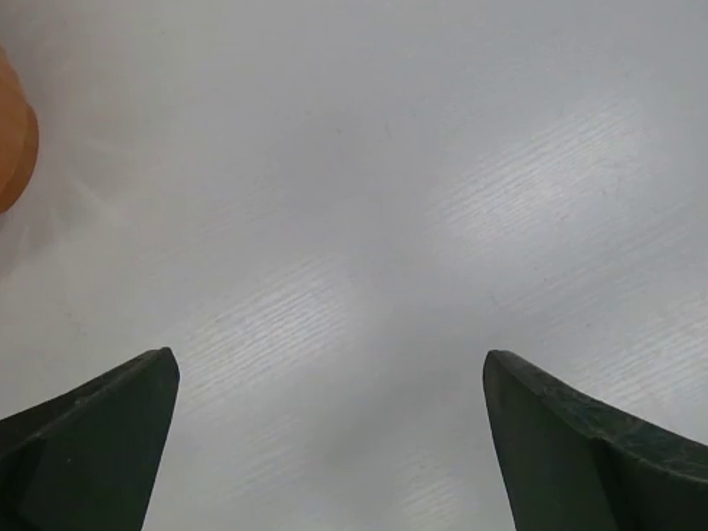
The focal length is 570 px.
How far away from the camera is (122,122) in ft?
1.119

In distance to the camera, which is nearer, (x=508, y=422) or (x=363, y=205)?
(x=508, y=422)

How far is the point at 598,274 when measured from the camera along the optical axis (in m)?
0.321

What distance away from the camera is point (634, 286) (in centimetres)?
32.0

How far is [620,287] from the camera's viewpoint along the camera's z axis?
320 mm

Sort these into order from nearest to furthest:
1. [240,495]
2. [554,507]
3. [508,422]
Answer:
1. [554,507]
2. [508,422]
3. [240,495]

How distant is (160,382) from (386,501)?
0.682 feet

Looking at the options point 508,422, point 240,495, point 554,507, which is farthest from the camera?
point 240,495

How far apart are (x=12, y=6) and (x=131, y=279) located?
188 millimetres

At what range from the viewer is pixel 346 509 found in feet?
1.002

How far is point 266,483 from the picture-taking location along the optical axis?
1.012ft

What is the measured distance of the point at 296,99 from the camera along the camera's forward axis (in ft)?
1.117

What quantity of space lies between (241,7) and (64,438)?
0.317 meters

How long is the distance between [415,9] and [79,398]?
12.30 inches

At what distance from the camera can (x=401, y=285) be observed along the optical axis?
0.323m

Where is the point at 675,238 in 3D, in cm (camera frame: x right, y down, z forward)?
(18.3, -1.5, 32.4)

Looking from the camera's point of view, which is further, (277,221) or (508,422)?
(277,221)

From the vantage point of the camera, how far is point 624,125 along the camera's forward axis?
334mm

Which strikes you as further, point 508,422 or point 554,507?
point 508,422

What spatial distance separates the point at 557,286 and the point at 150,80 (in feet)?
0.880

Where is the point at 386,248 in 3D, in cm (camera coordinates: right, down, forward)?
(1.9, -0.9, 32.6)

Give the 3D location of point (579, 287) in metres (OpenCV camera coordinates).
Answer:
(0.128, 0.013, 0.321)

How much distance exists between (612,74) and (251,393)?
0.280m
